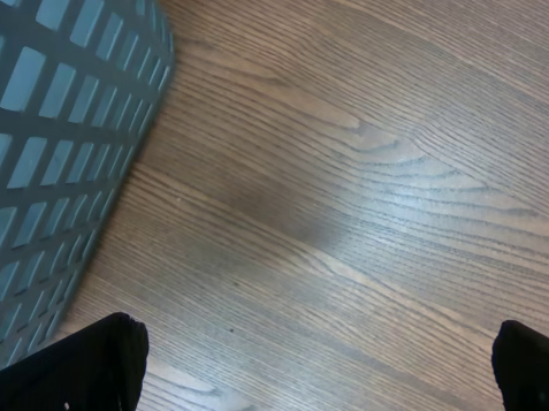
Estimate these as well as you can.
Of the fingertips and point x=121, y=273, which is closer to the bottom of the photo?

the fingertips

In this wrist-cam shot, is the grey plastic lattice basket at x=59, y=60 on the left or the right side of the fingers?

left

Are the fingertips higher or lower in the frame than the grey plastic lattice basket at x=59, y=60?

lower

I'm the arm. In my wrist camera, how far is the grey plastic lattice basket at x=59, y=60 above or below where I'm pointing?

up by 57 millimeters

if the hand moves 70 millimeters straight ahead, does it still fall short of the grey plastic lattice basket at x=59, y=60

yes

